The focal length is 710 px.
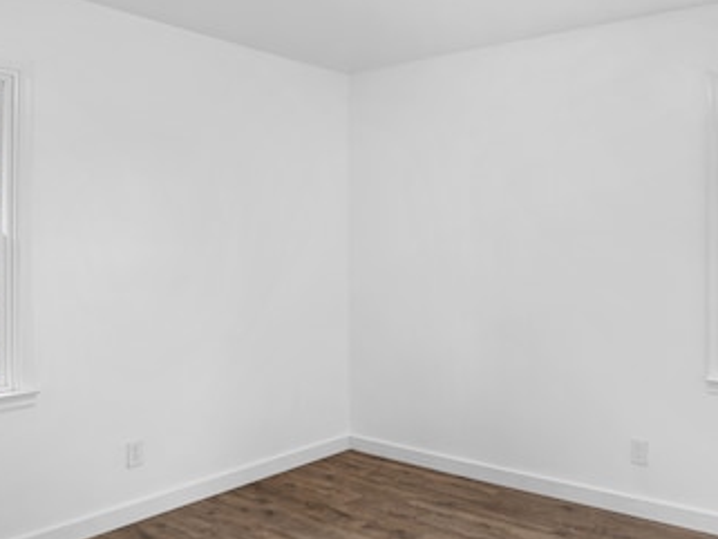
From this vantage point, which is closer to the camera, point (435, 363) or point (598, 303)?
point (598, 303)

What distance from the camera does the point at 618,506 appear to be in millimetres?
3529

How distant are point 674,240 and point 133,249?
8.87ft

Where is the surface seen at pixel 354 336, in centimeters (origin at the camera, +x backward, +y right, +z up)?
(-485, -1, -45)

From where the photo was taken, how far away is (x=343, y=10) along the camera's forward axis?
11.6 feet

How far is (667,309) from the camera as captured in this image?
334 cm

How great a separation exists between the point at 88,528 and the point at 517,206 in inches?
106

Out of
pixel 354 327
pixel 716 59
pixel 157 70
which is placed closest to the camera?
pixel 716 59

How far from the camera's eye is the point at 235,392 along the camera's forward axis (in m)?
4.27

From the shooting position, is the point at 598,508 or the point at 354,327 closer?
the point at 598,508

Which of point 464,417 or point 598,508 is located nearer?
point 598,508

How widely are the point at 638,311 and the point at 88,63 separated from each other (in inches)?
115

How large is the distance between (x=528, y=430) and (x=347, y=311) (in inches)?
60.3

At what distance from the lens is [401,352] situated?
457cm

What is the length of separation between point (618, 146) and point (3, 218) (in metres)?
2.89

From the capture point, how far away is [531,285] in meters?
3.90

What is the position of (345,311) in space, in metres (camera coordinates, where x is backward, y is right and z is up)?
(-4.88, -0.07, -0.29)

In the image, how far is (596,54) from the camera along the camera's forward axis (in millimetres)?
3576

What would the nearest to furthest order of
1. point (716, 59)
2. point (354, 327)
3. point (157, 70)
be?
point (716, 59) → point (157, 70) → point (354, 327)

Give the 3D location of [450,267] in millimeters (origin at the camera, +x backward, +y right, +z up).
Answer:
(-4292, 569, 13)

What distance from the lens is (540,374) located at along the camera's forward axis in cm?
387

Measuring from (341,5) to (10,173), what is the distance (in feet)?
5.45

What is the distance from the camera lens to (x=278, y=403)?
4473 mm
